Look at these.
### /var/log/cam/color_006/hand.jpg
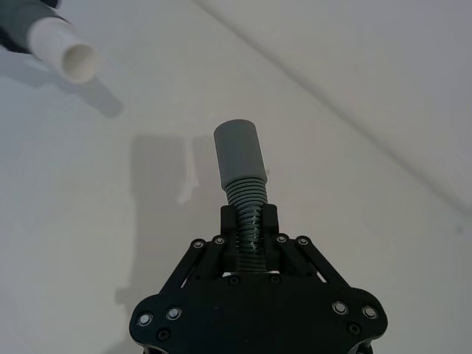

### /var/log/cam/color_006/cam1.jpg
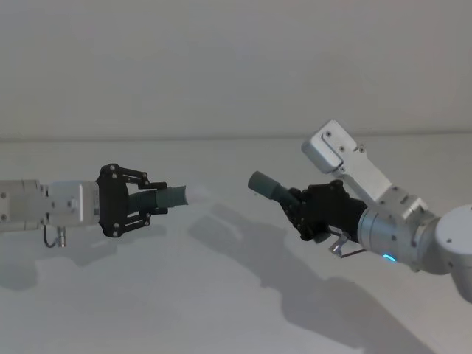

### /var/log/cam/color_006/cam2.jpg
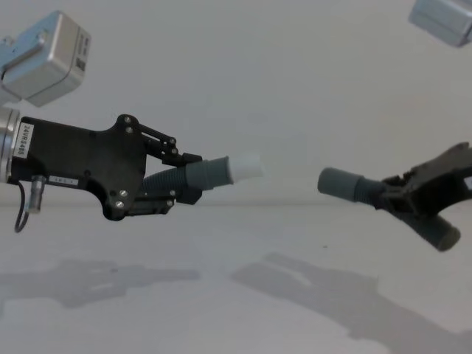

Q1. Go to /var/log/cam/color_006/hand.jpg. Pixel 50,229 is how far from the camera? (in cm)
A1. Roughly 24.4cm

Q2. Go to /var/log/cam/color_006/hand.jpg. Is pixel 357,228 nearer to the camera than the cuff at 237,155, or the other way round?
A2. The cuff at 237,155

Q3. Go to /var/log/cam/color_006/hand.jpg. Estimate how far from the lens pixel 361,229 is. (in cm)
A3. Roughly 32.6cm

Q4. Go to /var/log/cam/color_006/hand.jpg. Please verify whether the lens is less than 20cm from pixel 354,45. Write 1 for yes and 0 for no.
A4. 0

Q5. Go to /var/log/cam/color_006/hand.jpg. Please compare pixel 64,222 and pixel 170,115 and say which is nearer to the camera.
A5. Pixel 64,222

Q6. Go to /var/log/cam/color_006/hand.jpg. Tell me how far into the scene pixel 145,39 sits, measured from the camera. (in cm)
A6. Roughly 36.5cm

